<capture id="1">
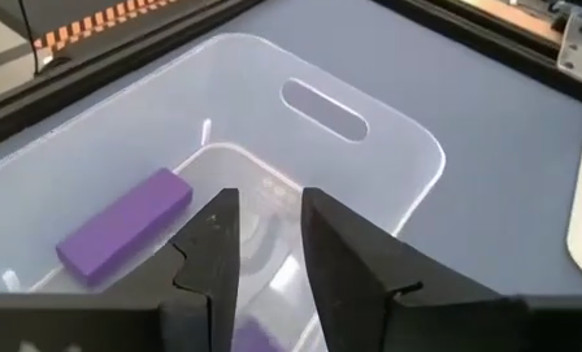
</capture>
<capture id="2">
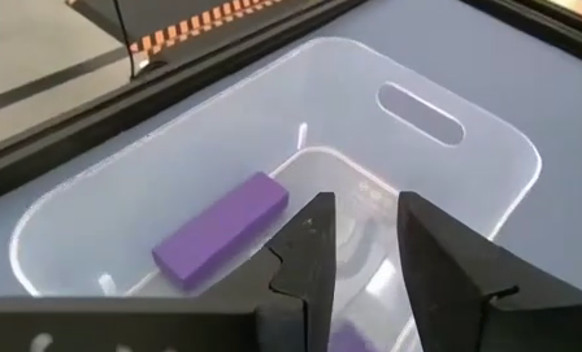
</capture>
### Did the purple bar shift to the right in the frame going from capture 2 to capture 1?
no

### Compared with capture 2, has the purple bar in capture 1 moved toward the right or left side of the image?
left

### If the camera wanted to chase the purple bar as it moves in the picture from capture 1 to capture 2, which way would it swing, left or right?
right

